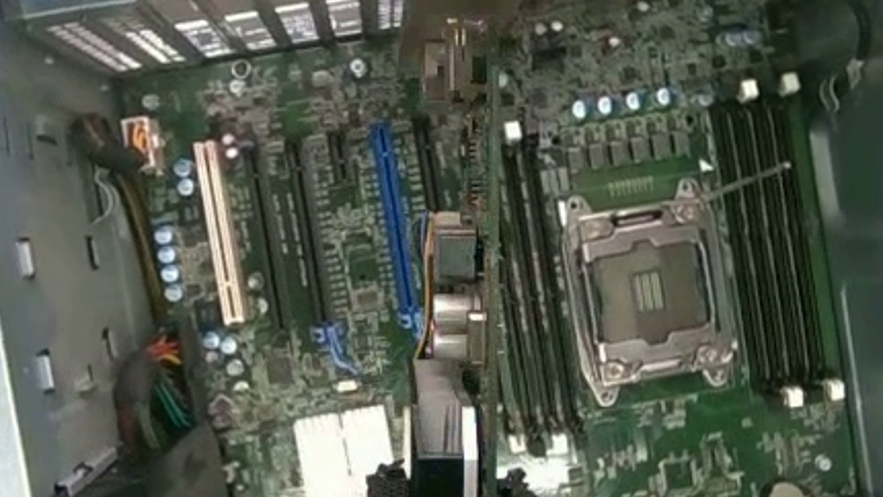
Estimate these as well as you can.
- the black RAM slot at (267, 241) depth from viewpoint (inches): 15
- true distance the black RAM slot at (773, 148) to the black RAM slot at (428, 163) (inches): 7
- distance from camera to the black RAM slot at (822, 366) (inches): 15
